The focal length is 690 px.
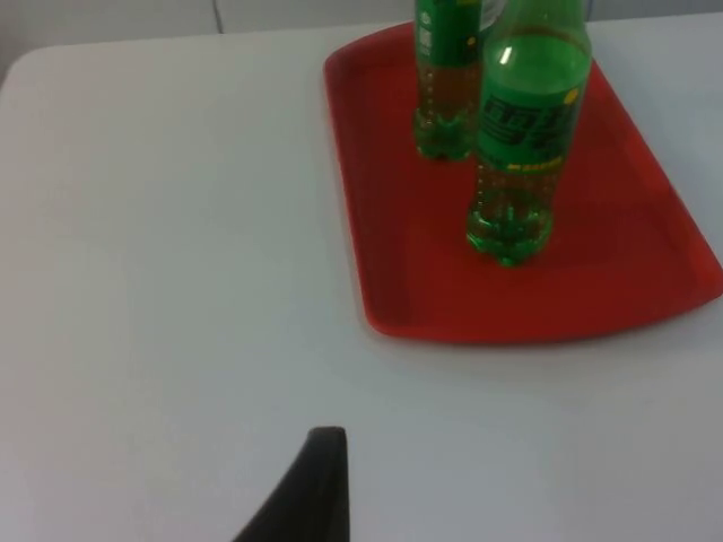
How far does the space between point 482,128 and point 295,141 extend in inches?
8.80

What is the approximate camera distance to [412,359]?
465mm

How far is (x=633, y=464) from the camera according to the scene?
0.415m

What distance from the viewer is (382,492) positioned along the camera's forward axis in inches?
15.98

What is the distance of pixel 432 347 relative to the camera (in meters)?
0.471

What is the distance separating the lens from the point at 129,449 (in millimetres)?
427

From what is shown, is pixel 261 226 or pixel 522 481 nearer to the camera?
pixel 522 481

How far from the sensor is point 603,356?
46.4cm

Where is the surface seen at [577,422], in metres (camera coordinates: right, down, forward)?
(0.131, 0.086, 0.433)

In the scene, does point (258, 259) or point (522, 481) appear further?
point (258, 259)

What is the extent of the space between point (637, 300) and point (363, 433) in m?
0.216

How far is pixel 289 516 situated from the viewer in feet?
0.284

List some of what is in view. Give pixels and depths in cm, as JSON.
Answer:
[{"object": "tray", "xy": [610, 272], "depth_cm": 50.7}]

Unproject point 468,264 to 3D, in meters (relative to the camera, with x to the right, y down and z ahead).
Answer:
(0.076, -0.014, 0.514)

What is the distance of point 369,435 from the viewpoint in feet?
1.409

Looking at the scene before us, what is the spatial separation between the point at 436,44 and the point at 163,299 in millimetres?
269

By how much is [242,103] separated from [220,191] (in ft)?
0.398

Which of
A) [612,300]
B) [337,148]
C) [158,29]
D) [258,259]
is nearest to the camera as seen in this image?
[612,300]
